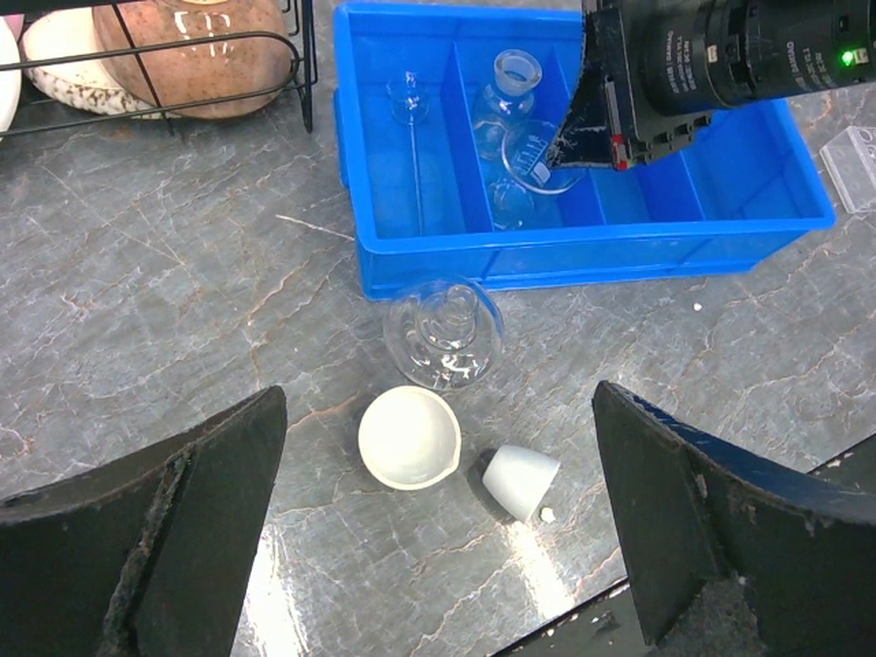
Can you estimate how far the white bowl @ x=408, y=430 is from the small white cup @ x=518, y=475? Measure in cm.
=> Roughly 7.5 centimetres in a straight line.
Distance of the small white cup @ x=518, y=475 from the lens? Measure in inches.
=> 12.9 inches.
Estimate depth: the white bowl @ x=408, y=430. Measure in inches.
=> Close to 13.7 inches.
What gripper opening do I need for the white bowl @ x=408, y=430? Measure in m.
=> I'd put it at 0.064 metres.
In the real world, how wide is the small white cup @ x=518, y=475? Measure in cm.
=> Looks like 3.8 centimetres.
